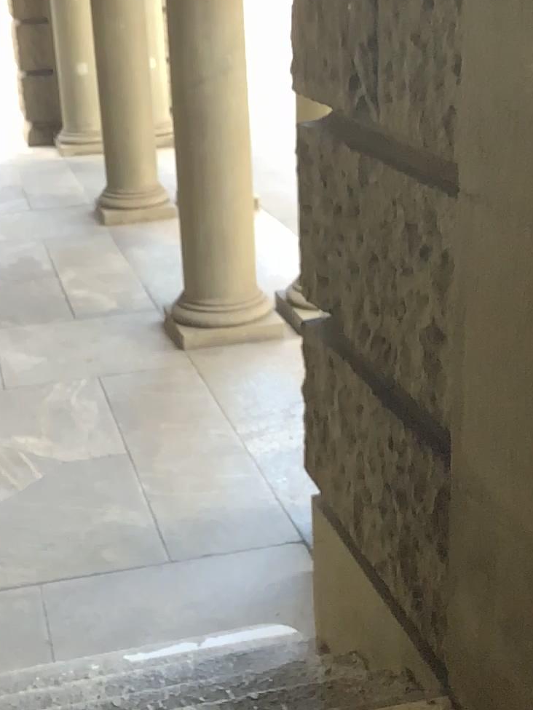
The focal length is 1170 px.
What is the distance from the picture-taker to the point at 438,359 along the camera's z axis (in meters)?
2.16

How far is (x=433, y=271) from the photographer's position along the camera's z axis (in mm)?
2149

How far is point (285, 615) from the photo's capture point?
12.5 feet

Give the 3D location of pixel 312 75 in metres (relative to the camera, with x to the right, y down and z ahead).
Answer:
(0.10, -0.58, 2.47)

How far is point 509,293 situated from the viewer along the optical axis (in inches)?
69.9

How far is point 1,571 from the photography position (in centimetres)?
418

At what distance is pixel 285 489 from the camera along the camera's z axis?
467cm

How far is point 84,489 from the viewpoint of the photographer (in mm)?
4776

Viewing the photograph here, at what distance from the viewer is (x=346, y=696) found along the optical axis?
242 cm

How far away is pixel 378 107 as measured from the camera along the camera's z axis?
2313mm

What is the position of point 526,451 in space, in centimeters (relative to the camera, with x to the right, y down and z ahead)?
(39, 15, 179)

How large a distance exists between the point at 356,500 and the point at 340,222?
66cm

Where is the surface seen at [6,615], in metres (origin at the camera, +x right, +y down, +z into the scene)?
(-0.88, 0.88, 3.90)
